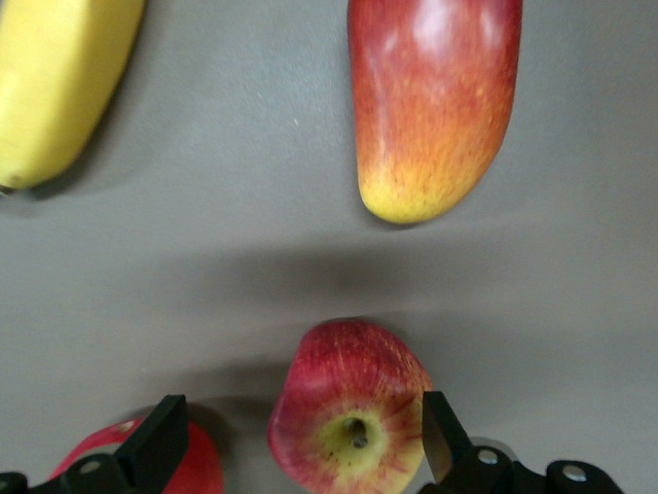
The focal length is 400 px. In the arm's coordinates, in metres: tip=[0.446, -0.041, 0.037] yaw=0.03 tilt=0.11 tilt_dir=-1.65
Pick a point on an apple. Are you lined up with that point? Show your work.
Apple: at (350, 411)
Where the gripper would land: (307, 402)
Error right in the image ≈ 0.017 m
Error up in the image ≈ 0.003 m
Image right, in the arm's axes = (cos(yaw), sin(yaw)) = (cos(0.03), sin(0.03)) = (1.000, 0.030)
Image up, in the arm's axes = (-sin(yaw), cos(yaw)) = (-0.030, 1.000)
Move = error right × image right + error up × image up = 0.017 × (1.000, 0.030) + 0.003 × (-0.030, 1.000) = (0.017, 0.004) m
Goal = tip + move = (0.446, -0.041) + (0.017, 0.004) = (0.463, -0.037) m
Length of the move = √(0.017² + 0.004²) = 0.017 m
Lined up (within 0.02 m)? 0.017 < 0.02, so yes
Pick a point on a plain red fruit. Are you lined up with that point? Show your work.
Plain red fruit: at (199, 470)
Where the gripper would land: (307, 402)
Error right in the image ≈ -0.051 m
Error up in the image ≈ -0.040 m
Image right, in the arm's axes = (cos(yaw), sin(yaw)) = (cos(0.03), sin(0.03)) = (1.000, 0.030)
Image up, in the arm's axes = (-sin(yaw), cos(yaw)) = (-0.030, 1.000)
Move = error right × image right + error up × image up = -0.051 × (1.000, 0.030) + (-0.040) × (-0.030, 1.000) = (-0.050, -0.042) m
Goal = tip + move = (0.446, -0.041) + (-0.050, -0.042) = (0.396, -0.083) m
Length of the move = √((-0.050)² + (-0.042)²) = 0.065 m
Lined up (within 0.02 m)? 0.065 ≥ 0.02, so no
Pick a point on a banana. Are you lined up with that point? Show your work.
Banana: at (57, 86)
Where the gripper would land: (307, 402)
Error right in the image ≈ -0.094 m
Error up in the image ≈ 0.127 m
Image right, in the arm's axes = (cos(yaw), sin(yaw)) = (cos(0.03), sin(0.03)) = (1.000, 0.030)
Image up, in the arm's axes = (-sin(yaw), cos(yaw)) = (-0.030, 1.000)
Move = error right × image right + error up × image up = -0.094 × (1.000, 0.030) + 0.127 × (-0.030, 1.000) = (-0.098, 0.124) m
Goal = tip + move = (0.446, -0.041) + (-0.098, 0.124) = (0.348, 0.083) m
Length of the move = √((-0.098)² + 0.124²) = 0.158 m
Lined up (within 0.02 m)? 0.158 ≥ 0.02, so no
